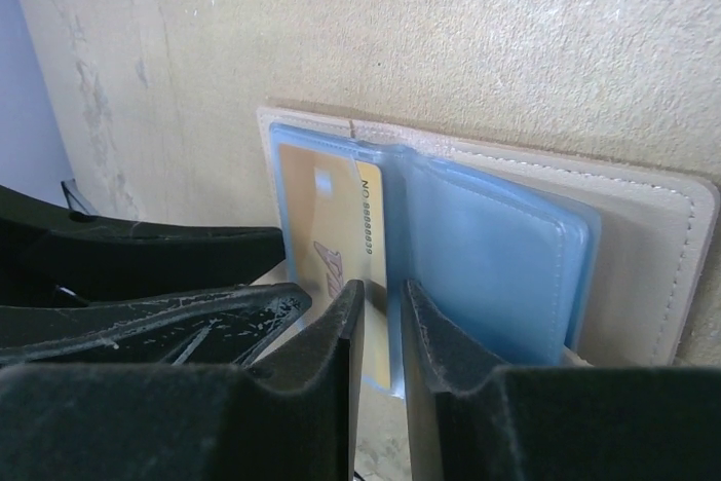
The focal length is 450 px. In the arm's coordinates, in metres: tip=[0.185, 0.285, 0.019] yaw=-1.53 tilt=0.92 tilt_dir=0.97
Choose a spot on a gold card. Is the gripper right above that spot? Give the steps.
Gold card: pixel (334, 193)
Going straight down, the gripper lands at: (382, 286)
Gap right in the image ≈ -0.023 m
Gap up in the image ≈ 0.028 m
Image right, in the arm's axes = (cos(yaw), sin(yaw)) = (cos(-1.53), sin(-1.53)) = (0.041, -0.999)
Image up, in the arm's axes = (-sin(yaw), cos(yaw)) = (0.999, 0.041)
Move = gap right × image right + gap up × image up = -0.023 × (0.041, -0.999) + 0.028 × (0.999, 0.041) = (0.027, 0.024) m
Goal = tip + move = (0.185, 0.285) + (0.027, 0.024) = (0.212, 0.309) m
Distance to move = √(0.027² + 0.024²) = 0.036 m
Lined up (within 0.02 m)? 0.036 ≥ 0.02, so no
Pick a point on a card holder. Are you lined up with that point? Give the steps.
Card holder: pixel (494, 242)
Going straight down, the gripper lands at: (382, 286)
Gap right in the image ≈ 0.037 m
Gap up in the image ≈ 0.027 m
Image right, in the arm's axes = (cos(yaw), sin(yaw)) = (cos(-1.53), sin(-1.53)) = (0.041, -0.999)
Image up, in the arm's axes = (-sin(yaw), cos(yaw)) = (0.999, 0.041)
Move = gap right × image right + gap up × image up = 0.037 × (0.041, -0.999) + 0.027 × (0.999, 0.041) = (0.028, -0.036) m
Goal = tip + move = (0.185, 0.285) + (0.028, -0.036) = (0.213, 0.249) m
Distance to move = √(0.028² + (-0.036)²) = 0.046 m
Lined up (within 0.02 m)? 0.046 ≥ 0.02, so no
